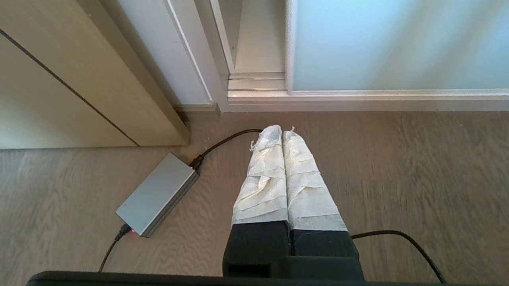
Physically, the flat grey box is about 207 mm in length.
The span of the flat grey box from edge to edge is 110 mm.
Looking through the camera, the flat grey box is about 677 mm away.
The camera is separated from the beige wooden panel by 491 mm.
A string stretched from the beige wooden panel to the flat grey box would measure 328 mm.
